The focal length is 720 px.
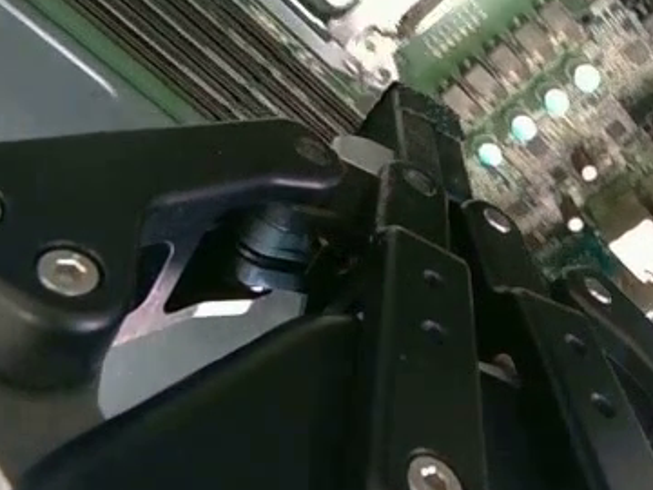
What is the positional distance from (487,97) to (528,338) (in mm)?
161

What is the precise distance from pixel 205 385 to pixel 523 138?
19.4 centimetres

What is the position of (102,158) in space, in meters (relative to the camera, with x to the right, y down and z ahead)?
(-0.028, -0.011, 0.091)

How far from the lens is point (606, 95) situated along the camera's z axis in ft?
0.792

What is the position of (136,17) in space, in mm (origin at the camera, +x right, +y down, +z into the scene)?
(-61, -74, 229)

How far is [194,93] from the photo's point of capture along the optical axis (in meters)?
0.245

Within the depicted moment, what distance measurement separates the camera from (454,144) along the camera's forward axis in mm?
152

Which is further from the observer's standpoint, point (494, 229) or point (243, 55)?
point (243, 55)

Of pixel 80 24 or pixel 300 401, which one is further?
pixel 80 24

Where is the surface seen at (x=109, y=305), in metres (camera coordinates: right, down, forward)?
(-0.021, 0.006, 0.074)

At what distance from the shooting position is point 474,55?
0.234 m

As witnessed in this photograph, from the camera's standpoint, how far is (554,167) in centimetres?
26.0

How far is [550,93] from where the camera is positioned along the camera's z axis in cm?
23.4

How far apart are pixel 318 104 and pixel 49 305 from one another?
0.185 m

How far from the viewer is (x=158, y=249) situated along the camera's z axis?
10.0 cm

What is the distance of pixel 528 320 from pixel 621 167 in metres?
0.183

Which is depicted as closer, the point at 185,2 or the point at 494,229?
the point at 494,229

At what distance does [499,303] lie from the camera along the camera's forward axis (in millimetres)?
106

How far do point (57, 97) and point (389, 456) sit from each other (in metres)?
0.213

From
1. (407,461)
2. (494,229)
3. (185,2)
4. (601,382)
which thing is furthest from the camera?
(185,2)

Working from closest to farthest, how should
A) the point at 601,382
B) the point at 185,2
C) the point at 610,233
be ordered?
the point at 601,382 → the point at 185,2 → the point at 610,233

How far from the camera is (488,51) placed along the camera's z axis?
230 mm

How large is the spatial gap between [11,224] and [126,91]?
180 millimetres
